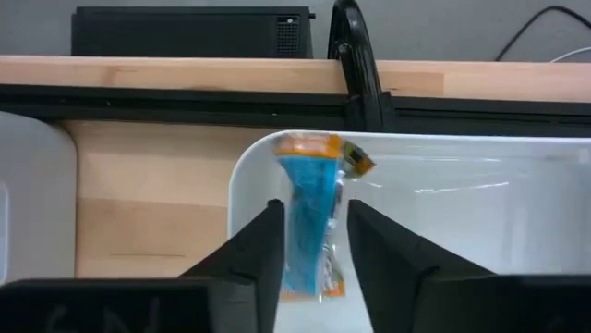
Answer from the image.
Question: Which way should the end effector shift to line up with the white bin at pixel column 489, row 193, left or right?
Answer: right

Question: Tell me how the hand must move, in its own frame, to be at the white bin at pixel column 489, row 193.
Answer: 10.6 cm to the right; 2.3 cm down; 6.4 cm forward

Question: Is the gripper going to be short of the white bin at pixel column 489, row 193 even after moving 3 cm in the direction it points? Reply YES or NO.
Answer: YES

